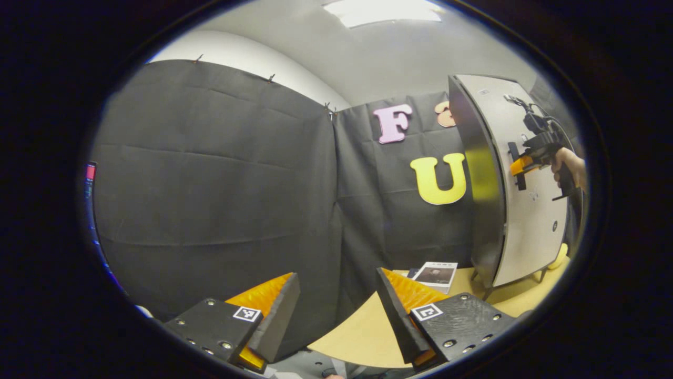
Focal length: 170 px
- Along the viewing direction, how far away is the surface at column 366, row 278? No need to be exact.
- The depth is 105 centimeters.
- Would you say the surface at column 409, row 158 is behind the surface at column 273, row 286, depth-wise, from the camera's view?
- Yes
- The surface at column 366, row 278 from the surface at column 350, row 205, distance? No need to be exact.
- Best guess: 63 centimeters.
- Tell me which of the surface at column 350, row 205 and the surface at column 446, row 170 sits nearer to the lens.
- The surface at column 446, row 170 is nearer the lens.
- Depth to the surface at column 458, row 135, please. No need to be exact.
- Somewhere near 87 centimeters.
- I want to know how far the surface at column 324, row 153 is from the surface at column 446, row 170. No need to be exact.
- That's roughly 85 centimeters.
